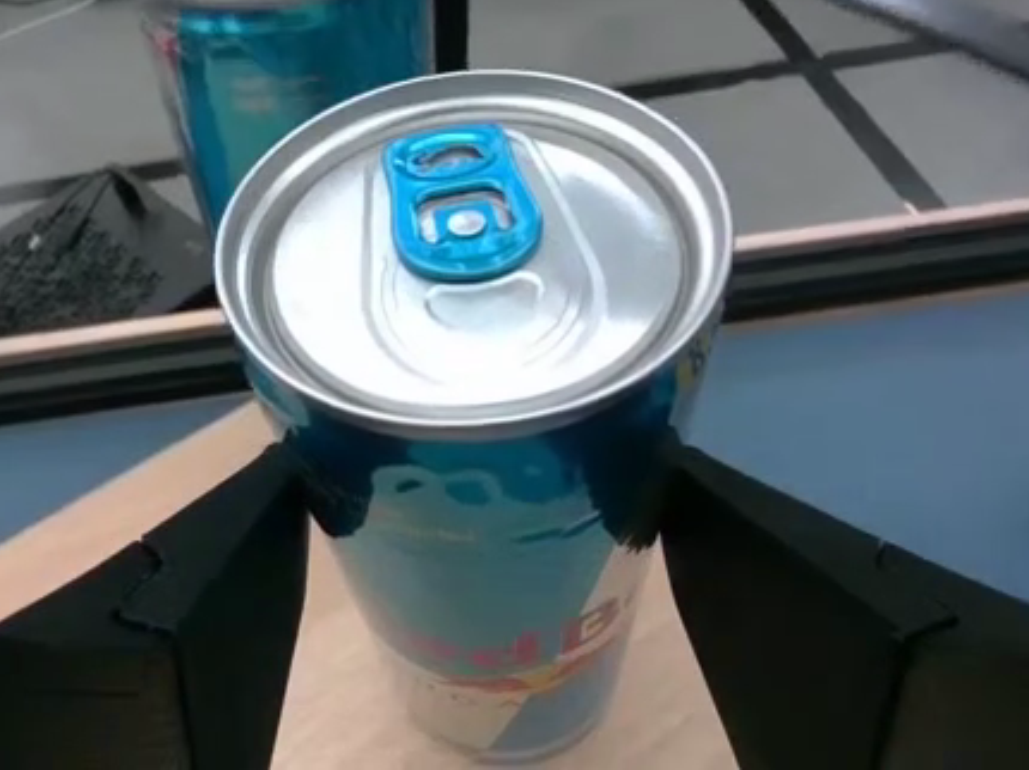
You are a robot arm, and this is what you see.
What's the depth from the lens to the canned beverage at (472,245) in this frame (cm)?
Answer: ~8.4 cm
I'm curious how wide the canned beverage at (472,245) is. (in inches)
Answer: ~1.9 in
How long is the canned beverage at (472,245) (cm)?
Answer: ~8.2 cm
